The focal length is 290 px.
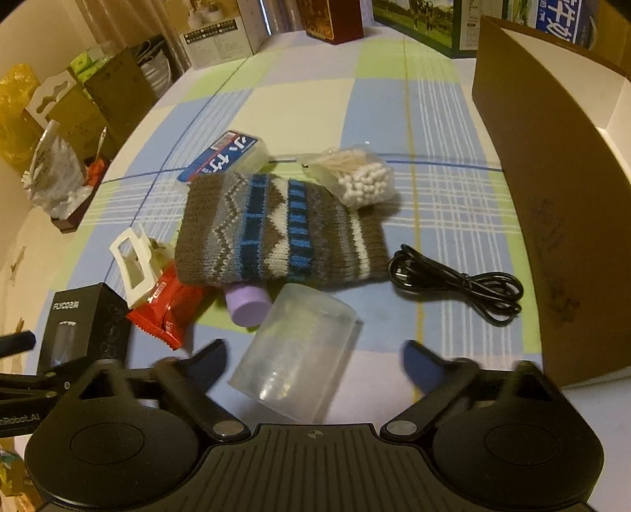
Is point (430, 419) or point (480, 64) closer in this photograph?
point (430, 419)

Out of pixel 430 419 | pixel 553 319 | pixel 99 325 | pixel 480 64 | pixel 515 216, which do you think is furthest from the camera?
pixel 480 64

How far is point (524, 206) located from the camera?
188 millimetres

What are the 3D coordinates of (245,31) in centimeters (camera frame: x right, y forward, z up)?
(-12.3, 38.7, 43.2)

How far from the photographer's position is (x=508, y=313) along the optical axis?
16.5 centimetres

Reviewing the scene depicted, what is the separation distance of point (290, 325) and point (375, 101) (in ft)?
0.914

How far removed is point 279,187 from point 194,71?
481mm

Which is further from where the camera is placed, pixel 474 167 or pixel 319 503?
pixel 474 167

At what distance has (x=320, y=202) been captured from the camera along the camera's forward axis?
20.6cm

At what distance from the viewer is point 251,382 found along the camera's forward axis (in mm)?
161

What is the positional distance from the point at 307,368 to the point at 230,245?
0.083m

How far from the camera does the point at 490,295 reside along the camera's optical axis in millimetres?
163

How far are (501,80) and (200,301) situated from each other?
32.2 cm

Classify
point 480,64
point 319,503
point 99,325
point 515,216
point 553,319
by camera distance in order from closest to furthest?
point 319,503 → point 553,319 → point 99,325 → point 515,216 → point 480,64

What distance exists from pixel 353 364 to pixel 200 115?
1.240ft

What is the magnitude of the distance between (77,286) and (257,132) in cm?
27.0

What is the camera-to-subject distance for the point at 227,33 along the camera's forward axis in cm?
38.7

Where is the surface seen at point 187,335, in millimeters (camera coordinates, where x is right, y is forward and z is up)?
(-93, 201, -46)

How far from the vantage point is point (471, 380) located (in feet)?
0.245

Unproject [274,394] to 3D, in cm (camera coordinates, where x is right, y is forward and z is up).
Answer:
(-2.3, 15.8, -6.9)

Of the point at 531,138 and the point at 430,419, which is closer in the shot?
the point at 430,419

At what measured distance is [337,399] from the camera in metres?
0.166

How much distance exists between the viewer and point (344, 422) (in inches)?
6.22
